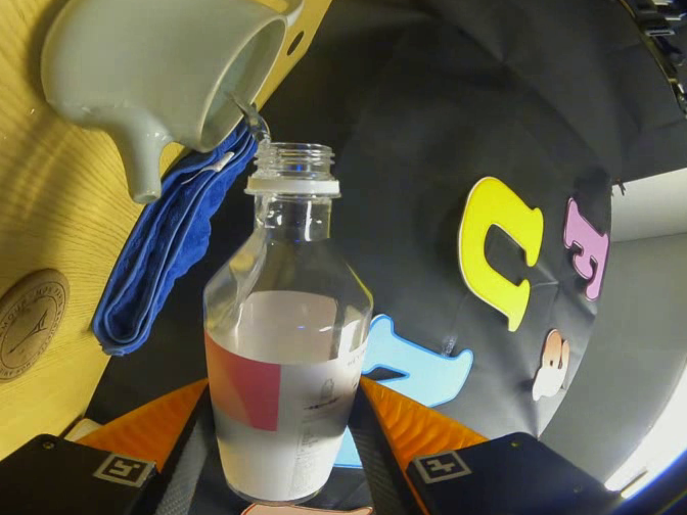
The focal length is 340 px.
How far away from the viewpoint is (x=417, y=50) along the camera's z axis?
1.559ft

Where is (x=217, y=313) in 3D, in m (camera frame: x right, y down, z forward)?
(-0.039, 0.021, 0.098)

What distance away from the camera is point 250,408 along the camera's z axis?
0.326 feet

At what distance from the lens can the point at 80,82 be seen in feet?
0.156

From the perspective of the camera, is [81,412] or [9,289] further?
[81,412]

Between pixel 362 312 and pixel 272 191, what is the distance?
0.052 metres

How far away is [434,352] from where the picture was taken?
600 mm

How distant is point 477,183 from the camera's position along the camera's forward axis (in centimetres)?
60.1

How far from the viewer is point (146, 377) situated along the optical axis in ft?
1.361

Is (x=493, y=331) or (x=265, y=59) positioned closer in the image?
(x=265, y=59)

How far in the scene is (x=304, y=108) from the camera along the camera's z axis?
0.493 metres

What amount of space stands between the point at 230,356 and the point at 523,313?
2.679 feet

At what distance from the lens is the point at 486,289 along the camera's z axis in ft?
2.176

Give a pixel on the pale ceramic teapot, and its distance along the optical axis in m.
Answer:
(154,65), 0.052 m

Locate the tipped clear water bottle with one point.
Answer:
(287, 322)

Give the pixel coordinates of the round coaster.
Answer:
[23, 325]

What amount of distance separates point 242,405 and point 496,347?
0.728 m

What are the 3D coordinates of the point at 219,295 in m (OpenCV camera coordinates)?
(-0.039, 0.014, 0.098)

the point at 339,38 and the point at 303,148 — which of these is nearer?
the point at 303,148

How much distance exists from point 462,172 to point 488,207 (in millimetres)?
106
